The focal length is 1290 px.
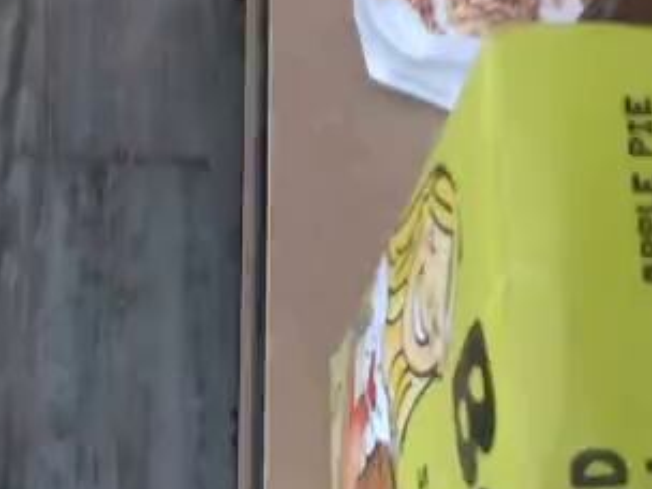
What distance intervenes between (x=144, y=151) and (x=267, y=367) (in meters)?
0.849

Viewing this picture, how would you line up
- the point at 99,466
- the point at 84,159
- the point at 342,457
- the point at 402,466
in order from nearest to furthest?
1. the point at 402,466
2. the point at 342,457
3. the point at 99,466
4. the point at 84,159

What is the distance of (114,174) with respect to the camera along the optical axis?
113.7 centimetres

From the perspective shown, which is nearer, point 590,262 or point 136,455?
point 590,262

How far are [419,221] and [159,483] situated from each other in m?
0.843

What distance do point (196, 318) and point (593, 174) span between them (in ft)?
3.055

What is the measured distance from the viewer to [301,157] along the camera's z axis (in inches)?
13.51

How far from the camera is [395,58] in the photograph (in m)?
0.341

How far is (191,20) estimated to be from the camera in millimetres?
1210

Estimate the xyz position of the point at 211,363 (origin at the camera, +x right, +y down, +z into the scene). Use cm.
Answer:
(-9.5, 9.9, 107.3)

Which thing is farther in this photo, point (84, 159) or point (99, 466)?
point (84, 159)

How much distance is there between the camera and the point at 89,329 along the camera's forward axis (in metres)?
1.077

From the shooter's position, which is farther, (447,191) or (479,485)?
(447,191)

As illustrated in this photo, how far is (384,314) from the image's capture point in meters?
0.246

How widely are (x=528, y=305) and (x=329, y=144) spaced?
18.6 cm

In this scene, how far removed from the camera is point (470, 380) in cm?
18.0

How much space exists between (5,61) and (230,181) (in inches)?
8.96

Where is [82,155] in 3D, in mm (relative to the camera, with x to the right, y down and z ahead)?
(-211, -77, 1142)

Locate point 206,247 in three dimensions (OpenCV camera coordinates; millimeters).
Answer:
(-102, 3, 1117)

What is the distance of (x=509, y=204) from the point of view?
171 mm

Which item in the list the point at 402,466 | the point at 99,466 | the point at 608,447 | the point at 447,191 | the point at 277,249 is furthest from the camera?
the point at 99,466

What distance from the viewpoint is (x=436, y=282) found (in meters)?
0.205

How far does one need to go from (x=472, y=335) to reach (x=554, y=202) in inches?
0.90
